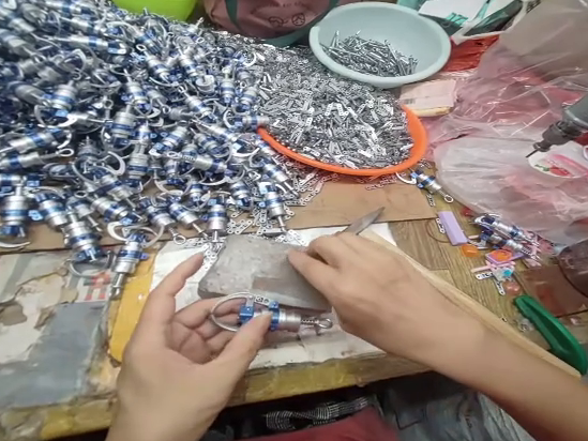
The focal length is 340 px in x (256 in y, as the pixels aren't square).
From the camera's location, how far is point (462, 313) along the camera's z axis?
0.24 meters

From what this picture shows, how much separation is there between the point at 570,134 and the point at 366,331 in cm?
26.2

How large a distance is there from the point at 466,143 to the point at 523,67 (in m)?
0.15

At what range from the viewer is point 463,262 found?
0.39 m

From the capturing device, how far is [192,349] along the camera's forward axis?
0.26 metres

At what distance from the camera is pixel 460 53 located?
0.47 meters

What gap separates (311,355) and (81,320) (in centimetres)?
19.4

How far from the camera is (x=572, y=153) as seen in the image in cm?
39.1

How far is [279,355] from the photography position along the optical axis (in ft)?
1.06

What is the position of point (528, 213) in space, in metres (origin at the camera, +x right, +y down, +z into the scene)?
(0.281, -0.012, 0.393)

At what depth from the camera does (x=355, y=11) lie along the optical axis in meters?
0.49

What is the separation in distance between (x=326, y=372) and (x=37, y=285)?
0.866 feet

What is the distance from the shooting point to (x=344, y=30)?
1.686 feet

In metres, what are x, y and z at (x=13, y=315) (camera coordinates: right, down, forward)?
(-0.224, 0.094, 0.320)

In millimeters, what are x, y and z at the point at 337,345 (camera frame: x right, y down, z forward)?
(40, 138, 335)

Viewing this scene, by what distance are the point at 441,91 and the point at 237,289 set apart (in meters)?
0.45

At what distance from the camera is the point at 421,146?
1.468ft

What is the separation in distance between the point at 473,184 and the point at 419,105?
7.34 inches
